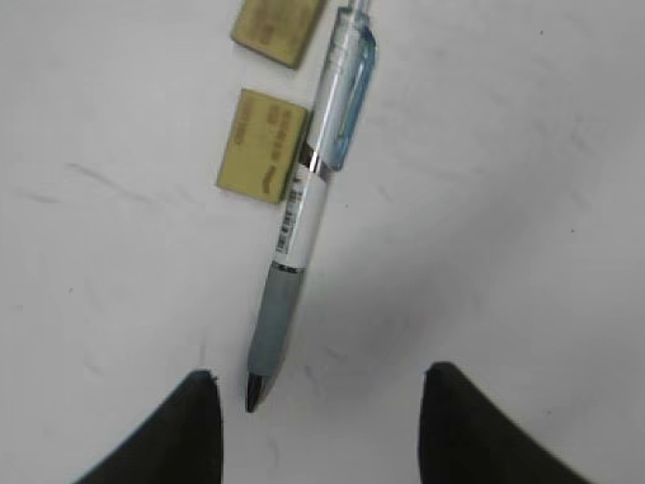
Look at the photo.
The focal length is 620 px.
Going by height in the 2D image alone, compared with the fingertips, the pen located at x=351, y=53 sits higher.
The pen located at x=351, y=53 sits 12 centimeters from the gripper's fingertips.
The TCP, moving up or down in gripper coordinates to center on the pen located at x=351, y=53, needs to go 6 centimeters up.
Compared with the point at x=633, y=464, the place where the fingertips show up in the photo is higher.
